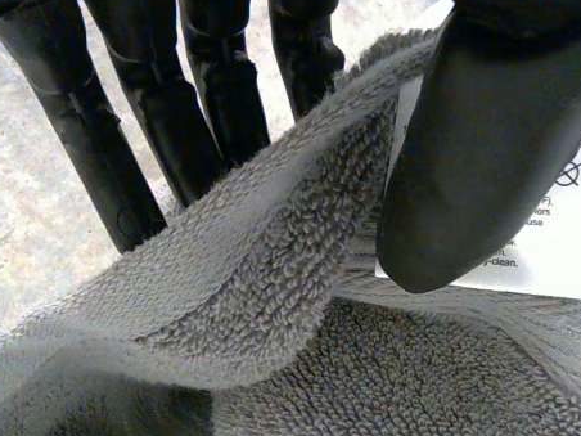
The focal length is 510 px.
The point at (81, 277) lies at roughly 61.6 cm from the camera.
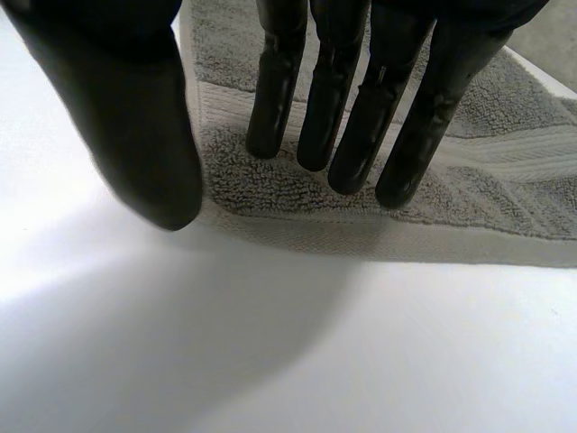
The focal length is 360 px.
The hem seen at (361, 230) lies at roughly 14.9 cm from the camera.
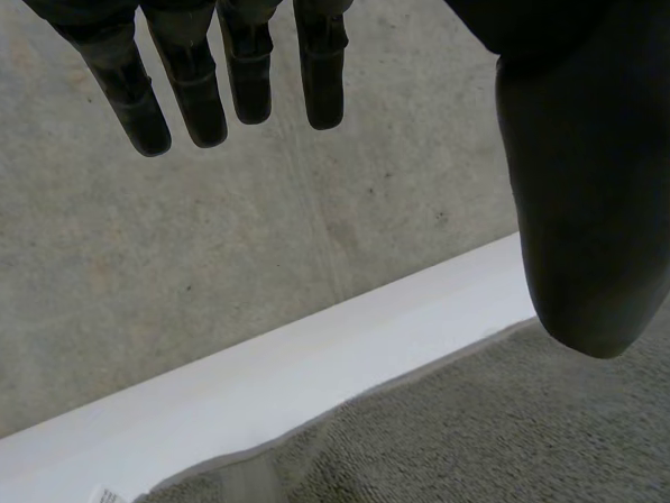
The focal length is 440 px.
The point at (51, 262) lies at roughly 56.0 cm from the camera.
